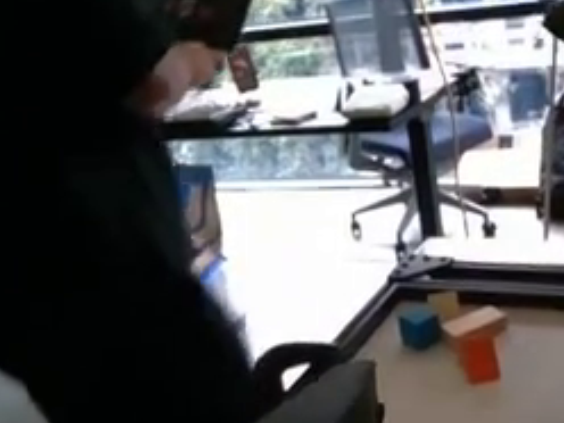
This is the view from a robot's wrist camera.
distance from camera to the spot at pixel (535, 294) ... 0.72 m.
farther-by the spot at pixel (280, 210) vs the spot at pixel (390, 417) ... 3.15 m.
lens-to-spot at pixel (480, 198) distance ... 3.34 m.
